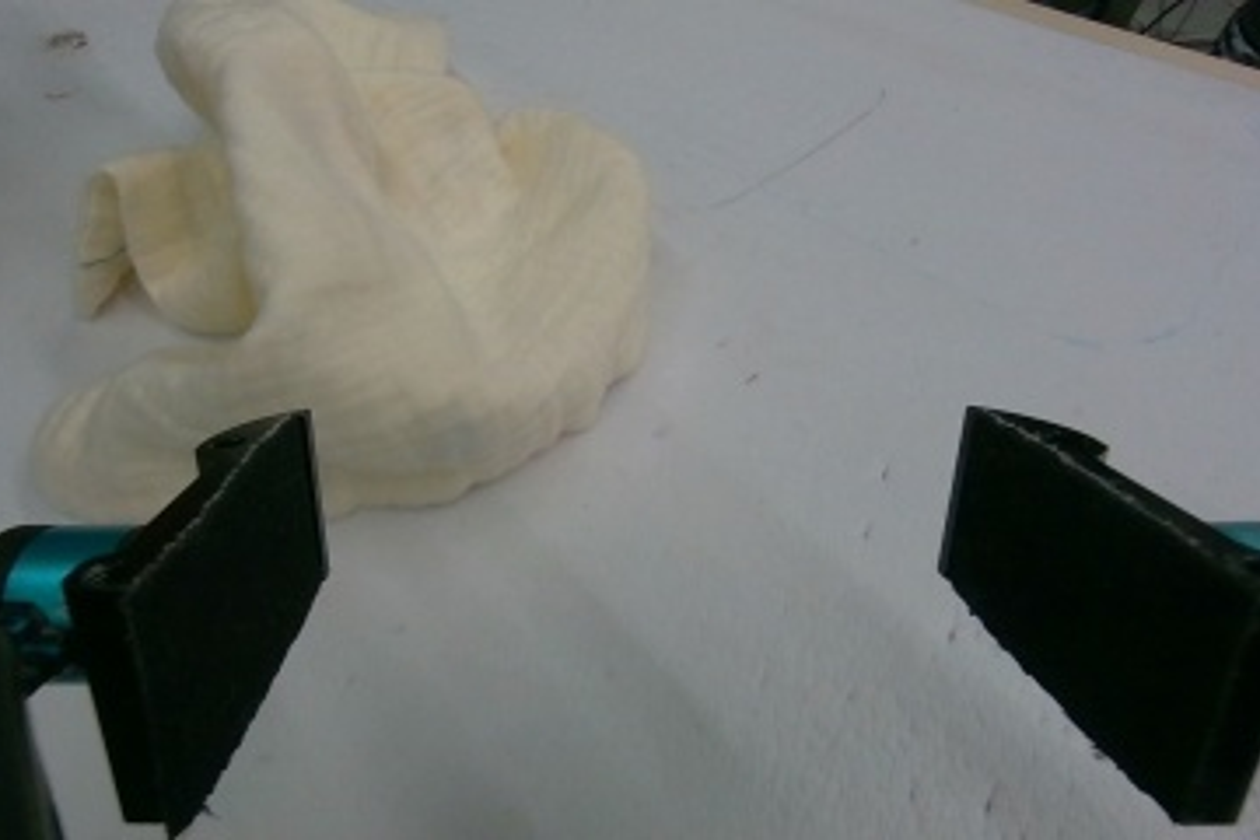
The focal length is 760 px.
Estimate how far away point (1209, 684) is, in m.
0.063
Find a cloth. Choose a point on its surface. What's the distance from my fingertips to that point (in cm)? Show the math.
Where the fingertips would meet: pixel (612, 463), depth ≈ 11.2 cm
Cloth: pixel (376, 295), depth ≈ 15.1 cm
Forward = object depth − fingertip depth = 15.1 − 11.2 = 3.9 cm
Right of the fingertips ≈ -4.4 cm
Down from the fingertips ≈ -3.1 cm
Total distance = √(forward² + right² + down²) = √(3.9² + (-4.4)² + (-3.1)²) = 6.6 cm
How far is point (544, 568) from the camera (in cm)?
16.9
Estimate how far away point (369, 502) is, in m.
0.177
